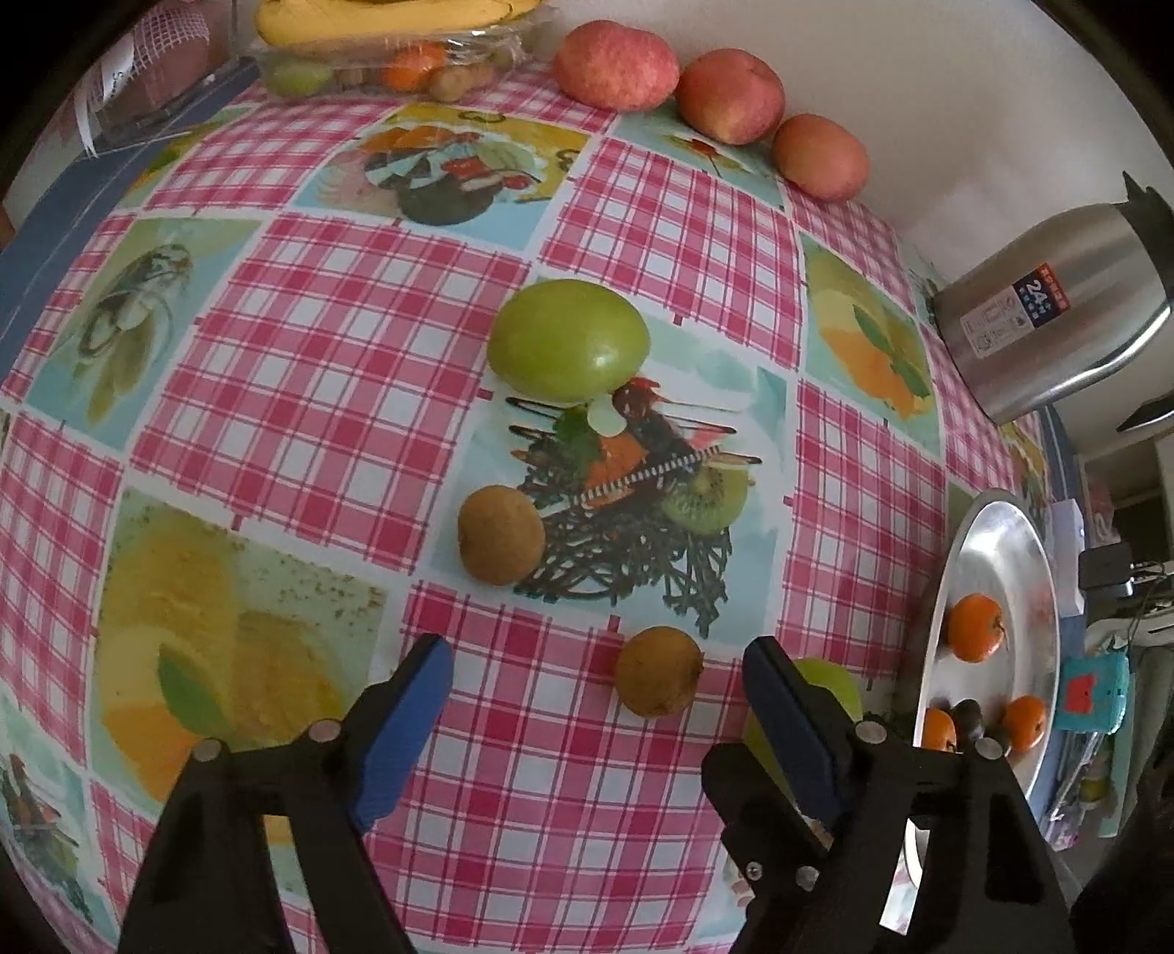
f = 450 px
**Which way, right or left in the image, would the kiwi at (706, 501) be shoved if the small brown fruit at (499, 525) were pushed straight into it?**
Right

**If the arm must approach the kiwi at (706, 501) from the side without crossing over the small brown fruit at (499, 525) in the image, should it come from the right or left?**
Right

